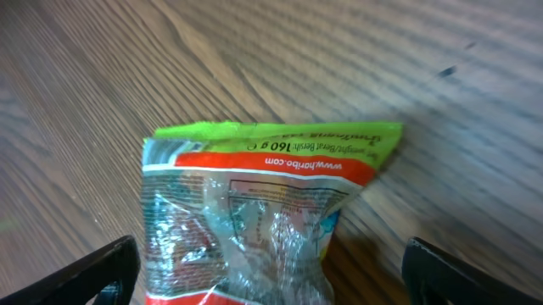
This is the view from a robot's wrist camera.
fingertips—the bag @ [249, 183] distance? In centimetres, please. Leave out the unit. 2.9
